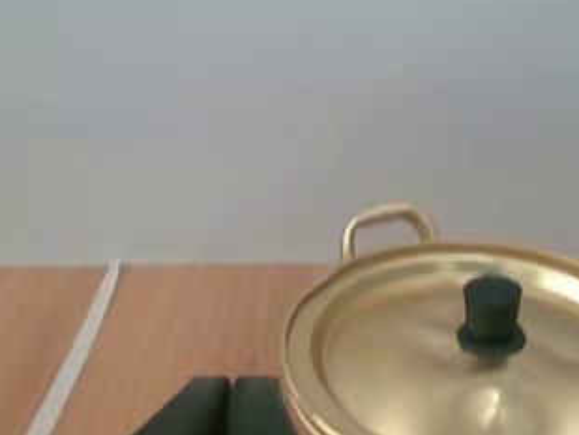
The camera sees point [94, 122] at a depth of 18.9 in.
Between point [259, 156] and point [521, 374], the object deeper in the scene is point [259, 156].
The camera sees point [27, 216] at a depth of 20.2 in.
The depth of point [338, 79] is 18.0 in.
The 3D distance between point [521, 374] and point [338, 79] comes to 9.9 in.
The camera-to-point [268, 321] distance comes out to 16.2 in.
